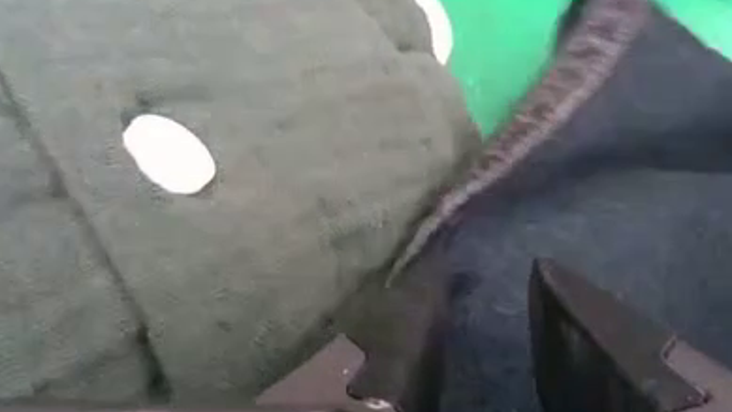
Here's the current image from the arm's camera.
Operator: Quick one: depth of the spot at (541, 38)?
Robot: 9.4 in
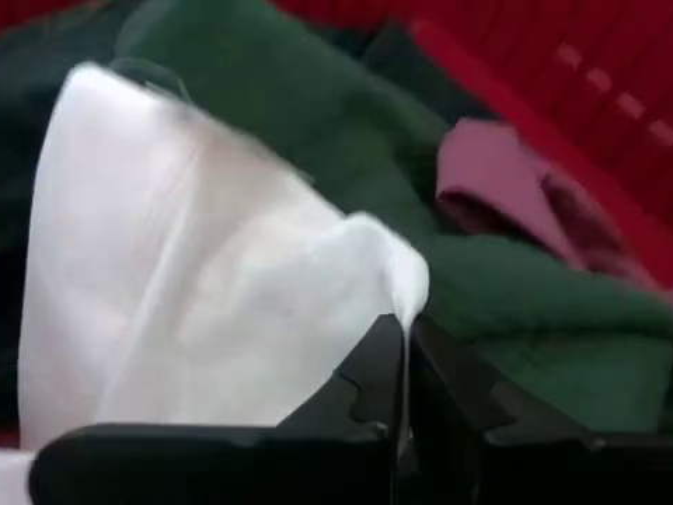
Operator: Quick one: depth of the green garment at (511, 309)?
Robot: 5.3 in
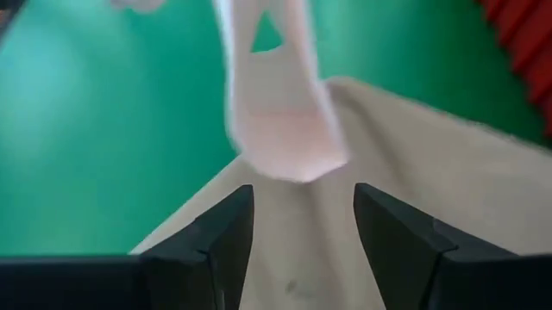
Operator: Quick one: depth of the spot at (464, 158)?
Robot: 5.9 in
